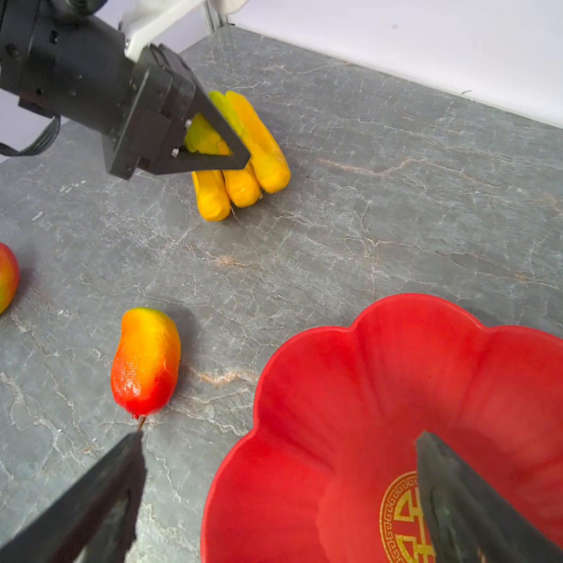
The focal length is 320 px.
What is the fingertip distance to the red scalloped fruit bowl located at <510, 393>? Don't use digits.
Seven inches.
